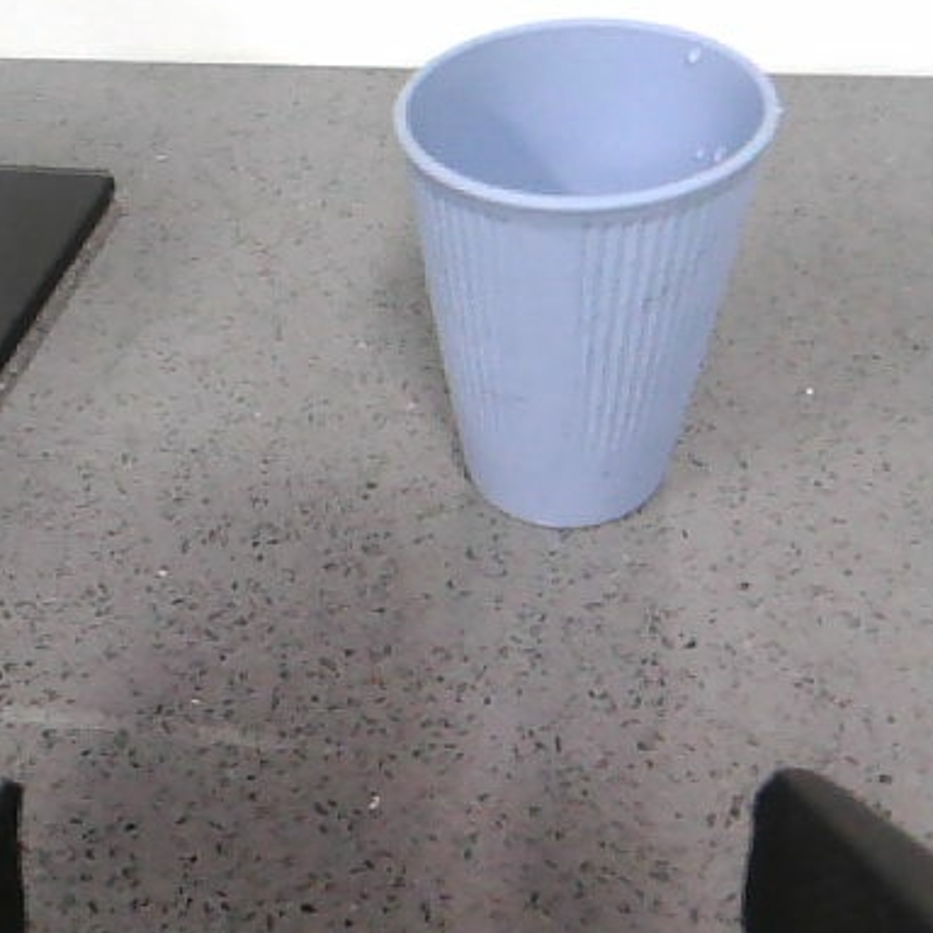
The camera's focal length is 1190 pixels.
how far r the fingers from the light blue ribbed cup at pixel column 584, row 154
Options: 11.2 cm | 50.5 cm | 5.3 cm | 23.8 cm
23.8 cm
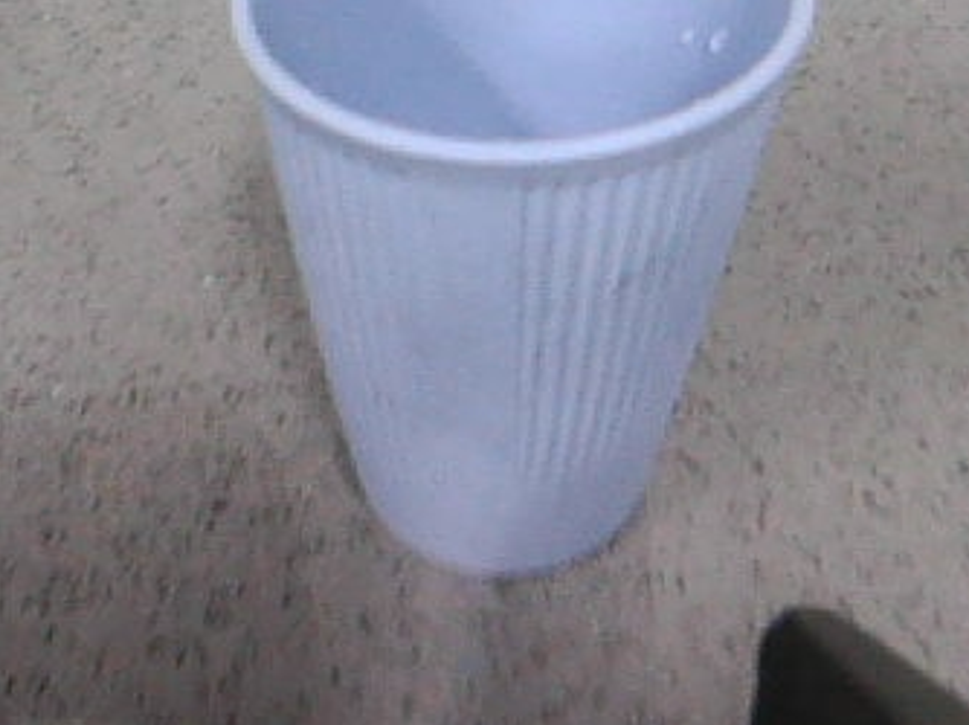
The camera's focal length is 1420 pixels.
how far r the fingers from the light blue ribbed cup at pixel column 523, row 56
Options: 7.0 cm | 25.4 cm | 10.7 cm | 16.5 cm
16.5 cm
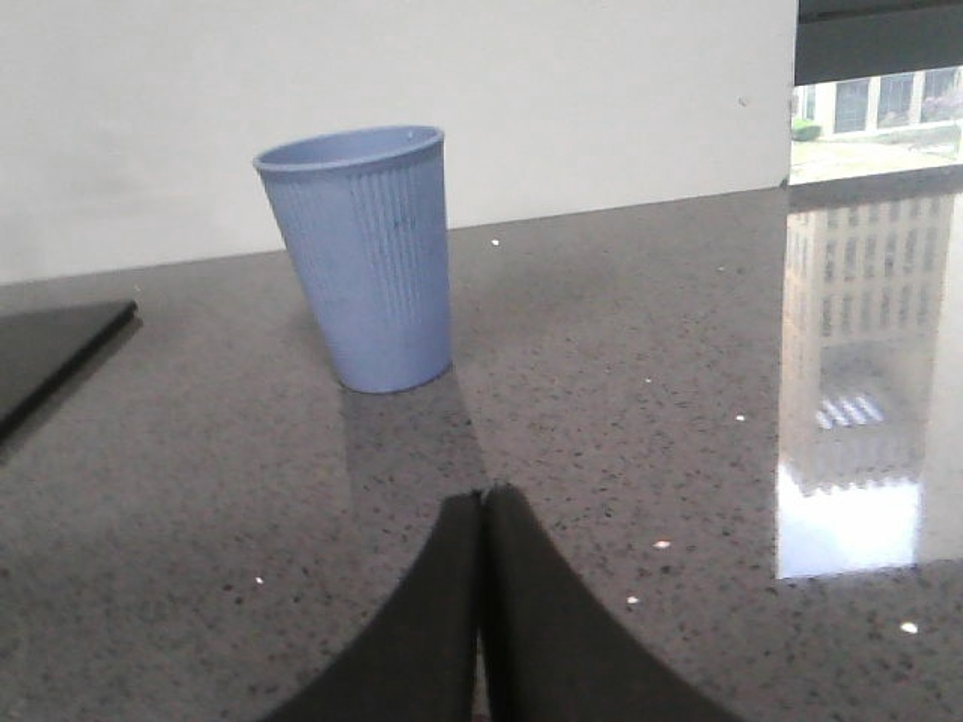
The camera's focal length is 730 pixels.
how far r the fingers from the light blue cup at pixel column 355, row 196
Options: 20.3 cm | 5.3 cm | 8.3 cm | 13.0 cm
20.3 cm
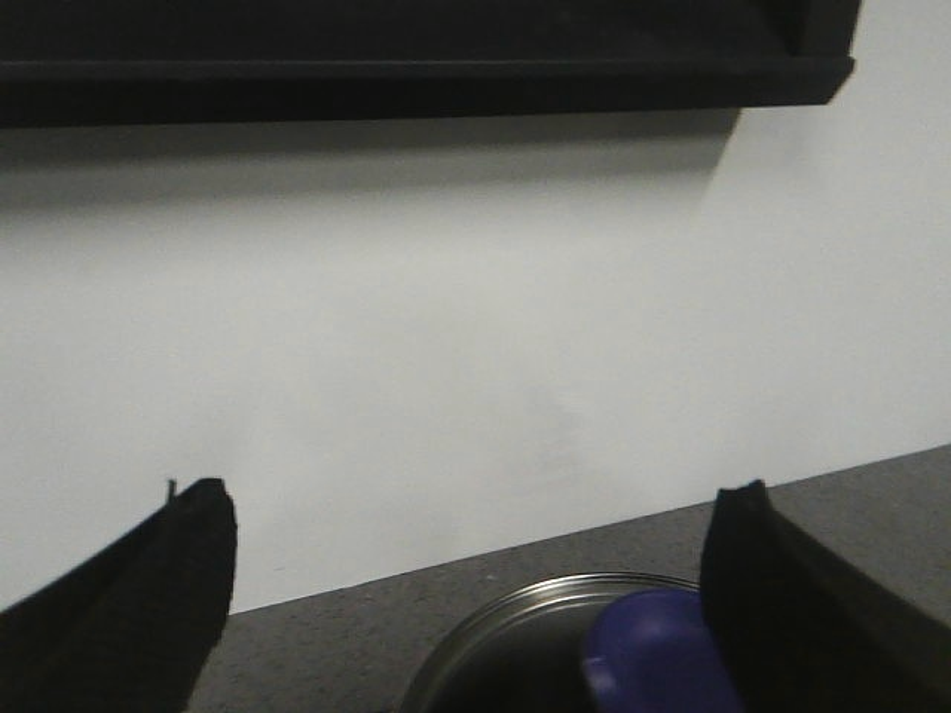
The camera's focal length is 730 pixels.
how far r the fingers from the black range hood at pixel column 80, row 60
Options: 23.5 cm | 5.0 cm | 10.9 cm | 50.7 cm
23.5 cm
